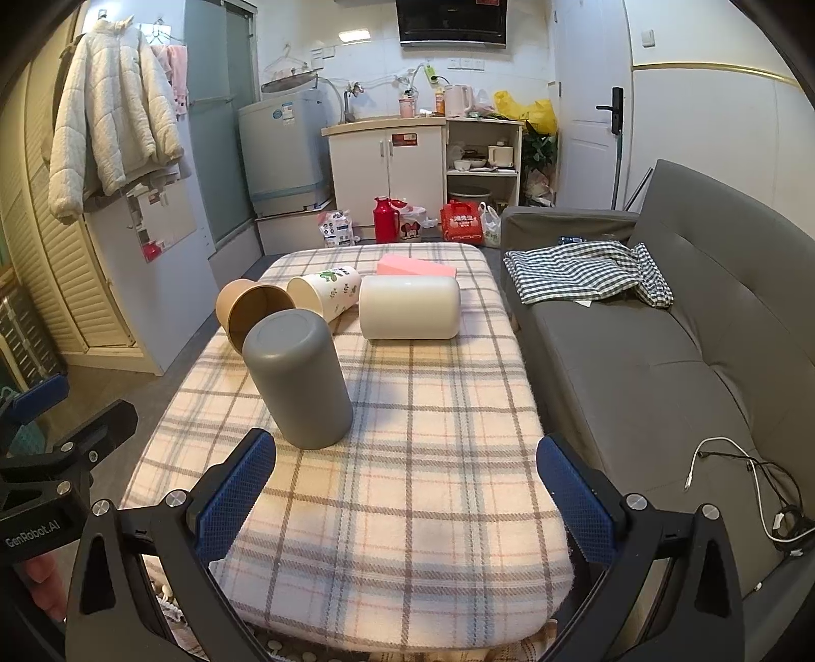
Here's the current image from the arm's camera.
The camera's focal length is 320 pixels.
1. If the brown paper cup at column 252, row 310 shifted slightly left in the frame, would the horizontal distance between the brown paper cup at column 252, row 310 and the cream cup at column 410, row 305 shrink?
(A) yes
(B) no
(B) no
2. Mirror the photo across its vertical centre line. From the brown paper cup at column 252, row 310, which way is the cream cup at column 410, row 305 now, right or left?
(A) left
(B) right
(A) left
